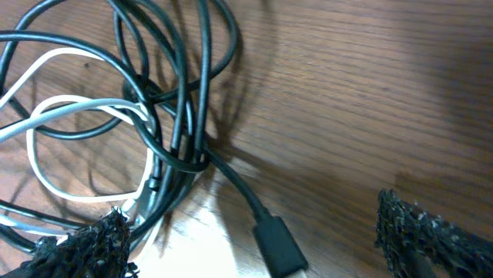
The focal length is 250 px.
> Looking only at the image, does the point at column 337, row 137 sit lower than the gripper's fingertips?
no
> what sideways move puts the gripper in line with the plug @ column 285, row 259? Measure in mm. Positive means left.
-14
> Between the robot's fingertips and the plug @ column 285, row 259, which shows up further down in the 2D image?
the plug @ column 285, row 259
